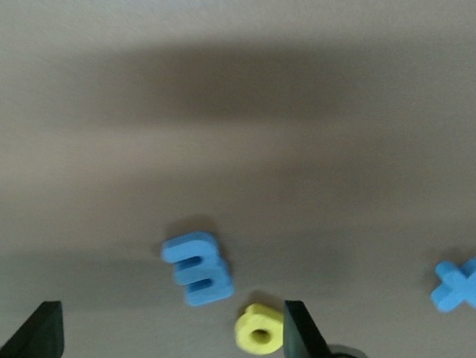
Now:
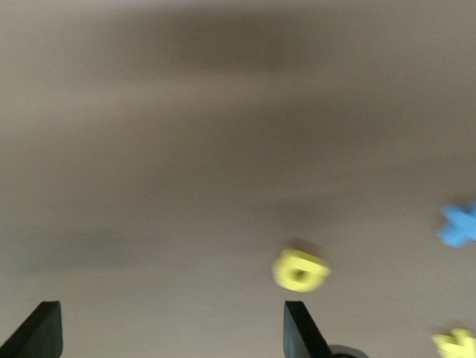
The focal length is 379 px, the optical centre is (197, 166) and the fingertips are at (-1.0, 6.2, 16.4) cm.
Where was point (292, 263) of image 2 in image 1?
[256, 323]
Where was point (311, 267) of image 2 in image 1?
[274, 327]
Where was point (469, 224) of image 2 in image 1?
[465, 286]
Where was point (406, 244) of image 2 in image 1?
[392, 306]
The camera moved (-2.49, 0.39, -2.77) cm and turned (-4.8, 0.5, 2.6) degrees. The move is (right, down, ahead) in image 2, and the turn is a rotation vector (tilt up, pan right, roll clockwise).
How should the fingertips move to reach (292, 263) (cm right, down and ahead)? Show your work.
In image 1: (256, 323)
Lens distortion: small
Without the rotation = (256, 323) rotated by (4.8, -0.5, -2.6) degrees = (257, 284)
Shift in x = 257 − 292 = -35 px
Pixels from centre = 257 − 197 = 60 px
Depth = (focal length × move right − pixels from centre × move ahead) ÷ shift = (379 × (-2.49) − 60 × (-2.77)) ÷ (-35) = (-943.71 − (-166.2)) ÷ (-35) = -777.51 ÷ (-35) = 22.2 cm
Right of the camera = (x − centre x) × depth ÷ focal length = (292 − 197) × 22.2 ÷ 379 = 5.6 cm
Down from the camera = (y − centre y) × depth ÷ focal length = (263 − 166) × 22.2 ÷ 379 = 5.7 cm
From the fingertips = (right, down, depth) − fingertips = (5.6, 5.7, 22.2) − (-1.0, 6.2, 16.4) = (6.6, -0.5, 5.8) cm
Between the fingers? no
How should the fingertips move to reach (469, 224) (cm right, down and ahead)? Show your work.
In image 1: (465, 286)
Lens distortion: small
Without the rotation = (465, 286) rotated by (4.8, -0.5, -2.6) degrees = (459, 240)
Shift in y = 240 − 224 = 16 px
Pixels from centre = 240 − 166 = 74 px
Depth = (focal length × move down − pixels from centre × move ahead) ÷ shift = (379 × 0.39 − 74 × (-2.77)) ÷ 16 = (147.81 − (-204.98)) ÷ 16 = 352.79 ÷ 16 = 22.0 cm
Right of the camera ≈ 16.0 cm
Down from the camera ≈ 3.5 cm
From the fingertips = (right, down, depth) − fingertips = (16.0, 3.5, 22.0) − (-1.0, 6.2, 16.4) = (17.0, -2.7, 5.6) cm
Between the fingers? no
